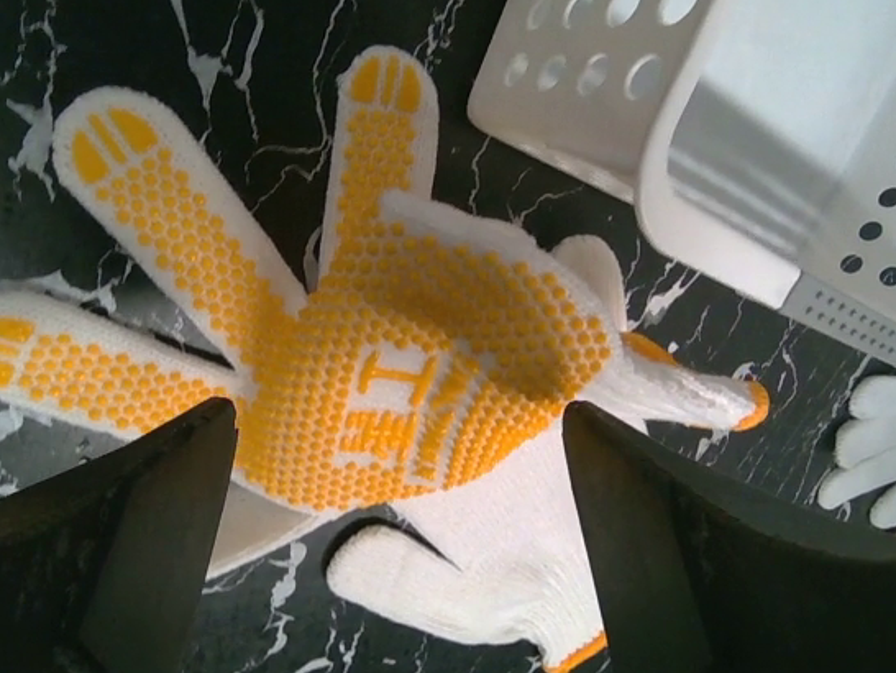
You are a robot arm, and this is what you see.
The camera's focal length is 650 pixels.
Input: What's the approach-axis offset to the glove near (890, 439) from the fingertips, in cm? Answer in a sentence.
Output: In the gripper's forward direction, the gap from the tips to the glove near (890, 439) measures 12.2 cm.
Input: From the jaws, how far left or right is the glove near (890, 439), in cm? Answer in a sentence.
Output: In the left-right direction, the glove near (890, 439) is displaced from the claw by 29.8 cm to the right.
